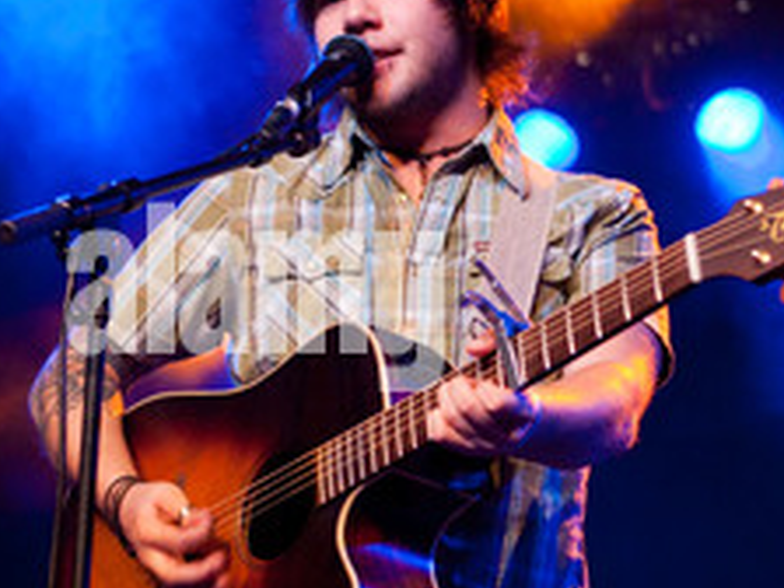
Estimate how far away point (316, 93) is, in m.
2.518
